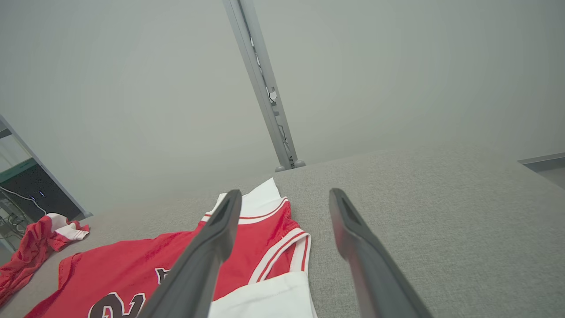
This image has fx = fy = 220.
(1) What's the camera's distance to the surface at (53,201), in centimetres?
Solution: 132.4
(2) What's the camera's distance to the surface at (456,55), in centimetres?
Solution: 59.0
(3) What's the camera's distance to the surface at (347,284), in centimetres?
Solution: 21.8
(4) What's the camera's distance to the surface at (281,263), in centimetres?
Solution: 25.4
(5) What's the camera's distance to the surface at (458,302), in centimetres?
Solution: 17.8
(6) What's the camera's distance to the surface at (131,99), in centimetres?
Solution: 73.1
